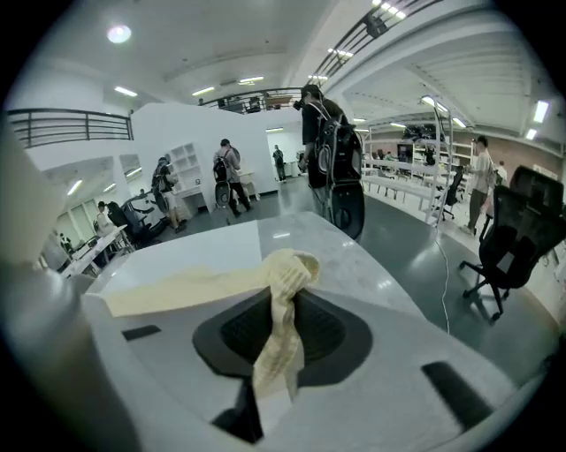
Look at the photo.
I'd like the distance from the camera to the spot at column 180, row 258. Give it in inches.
Approx. 16.1 in.
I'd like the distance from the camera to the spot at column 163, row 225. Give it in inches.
Approx. 113.9 in.
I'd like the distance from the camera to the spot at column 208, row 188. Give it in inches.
Approx. 140.4 in.
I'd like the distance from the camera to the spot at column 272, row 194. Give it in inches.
Approx. 159.4 in.
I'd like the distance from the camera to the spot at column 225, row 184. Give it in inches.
Approx. 88.8 in.
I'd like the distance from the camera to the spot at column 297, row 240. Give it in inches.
Approx. 16.3 in.
